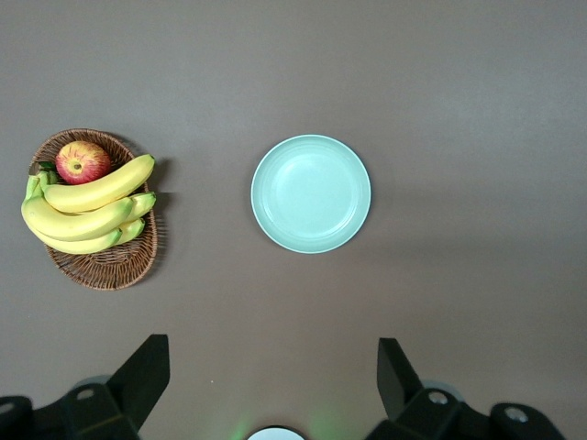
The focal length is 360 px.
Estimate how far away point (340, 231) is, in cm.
61.2
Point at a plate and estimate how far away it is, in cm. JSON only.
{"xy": [312, 192], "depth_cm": 60.9}
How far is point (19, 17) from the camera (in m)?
0.57
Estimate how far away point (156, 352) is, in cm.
13.6
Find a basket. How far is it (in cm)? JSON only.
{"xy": [102, 266], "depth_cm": 64.2}
